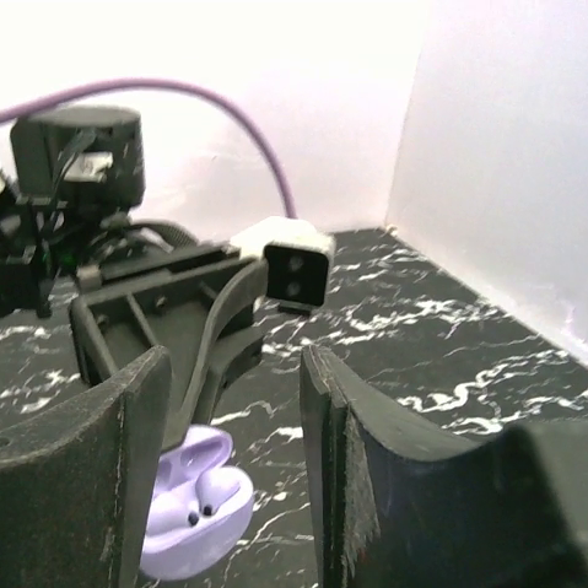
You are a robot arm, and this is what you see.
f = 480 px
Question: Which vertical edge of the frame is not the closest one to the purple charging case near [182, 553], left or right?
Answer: Right.

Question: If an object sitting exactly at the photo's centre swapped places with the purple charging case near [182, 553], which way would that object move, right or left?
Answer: Left.

